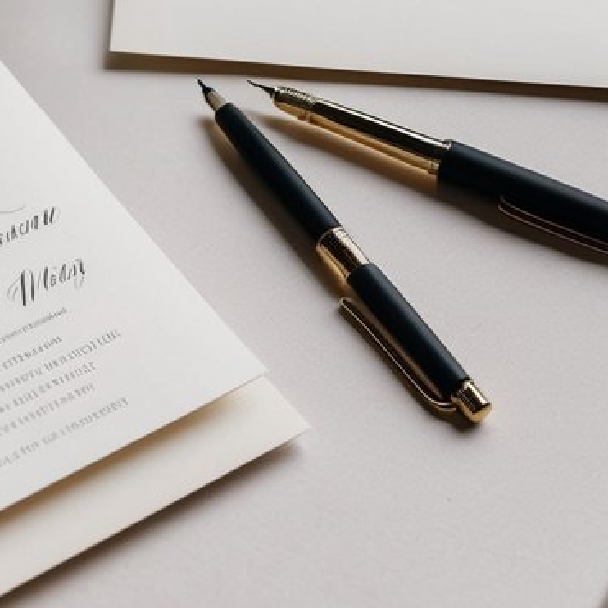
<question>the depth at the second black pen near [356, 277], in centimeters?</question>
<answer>72.0 cm.</answer>
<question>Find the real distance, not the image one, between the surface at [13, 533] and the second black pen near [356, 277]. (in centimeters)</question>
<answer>11.9 cm.</answer>
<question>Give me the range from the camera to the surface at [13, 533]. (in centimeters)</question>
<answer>67.2 cm.</answer>
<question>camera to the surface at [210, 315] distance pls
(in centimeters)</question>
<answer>71.3 cm.</answer>
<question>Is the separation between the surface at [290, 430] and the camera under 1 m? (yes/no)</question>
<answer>Yes.</answer>
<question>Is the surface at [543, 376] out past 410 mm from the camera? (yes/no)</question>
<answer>Yes.</answer>
